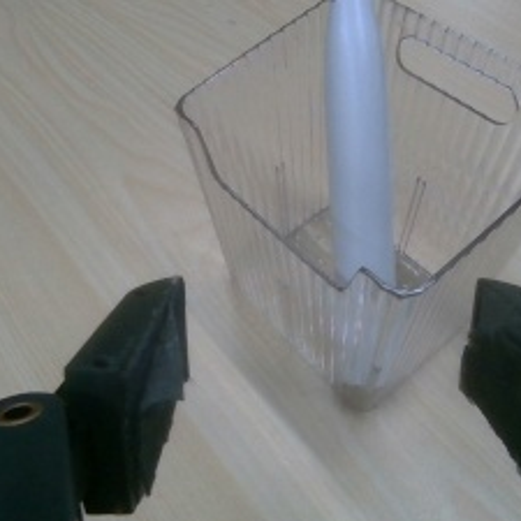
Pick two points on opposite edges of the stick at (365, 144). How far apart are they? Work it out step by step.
Real size ≈ 2.1 cm
Opposite edges: (329, 146), (387, 143)
Apparent size = √((387 − 329)² + (146 − 143)²) = 58 px
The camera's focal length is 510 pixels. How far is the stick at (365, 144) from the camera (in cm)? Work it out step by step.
Depth = focal length × real size / apparent size = 510 × 2.1 / 58 = 18.5 cm
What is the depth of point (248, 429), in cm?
21.9
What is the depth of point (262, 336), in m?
0.244
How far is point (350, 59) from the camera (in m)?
0.177
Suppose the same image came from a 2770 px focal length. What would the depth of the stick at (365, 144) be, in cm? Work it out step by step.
Depth = focal length × real size / apparent size = 2770 × 2.1 / 58 = 100.3 cm
